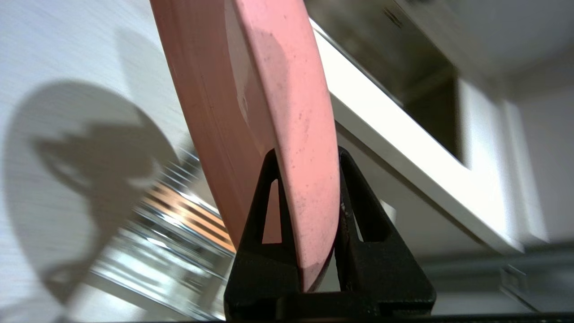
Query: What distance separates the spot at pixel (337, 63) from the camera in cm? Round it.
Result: 49
